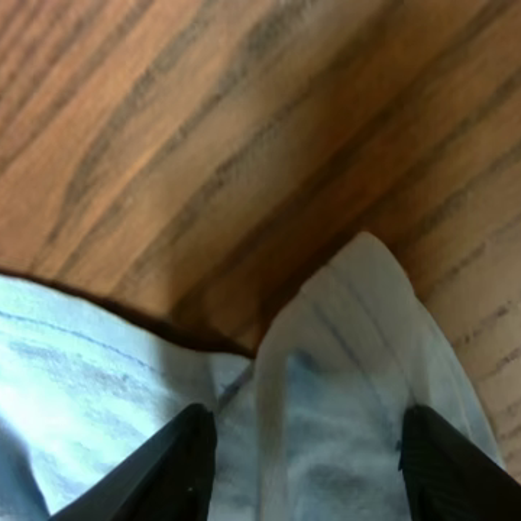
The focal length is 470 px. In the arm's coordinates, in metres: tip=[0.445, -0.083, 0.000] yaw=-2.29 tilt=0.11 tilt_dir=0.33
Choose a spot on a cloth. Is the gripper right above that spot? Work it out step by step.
Cloth: at (13, 388)
Going straight down, the gripper lands at: (307, 422)
Error right in the picture ≈ -0.067 m
Error up in the picture ≈ 0.002 m
Picture right, in the arm's axes = (cos(yaw), sin(yaw)) = (cos(-2.29), sin(-2.29)) = (-0.659, -0.752)
Picture up, in the arm's axes = (-sin(yaw), cos(yaw)) = (0.752, -0.659)
Move = error right * picture right + error up * picture up = -0.067 * (-0.659, -0.752) + 0.002 * (0.752, -0.659) = (0.046, 0.049) m
Target = tip + move = (0.445, -0.083) + (0.046, 0.049) = (0.491, -0.034) m
Length of the move = sqrt(0.046^2 + 0.049^2) = 0.067 m
Lined up (within 0.02 m)? 0.067 >= 0.02, so no
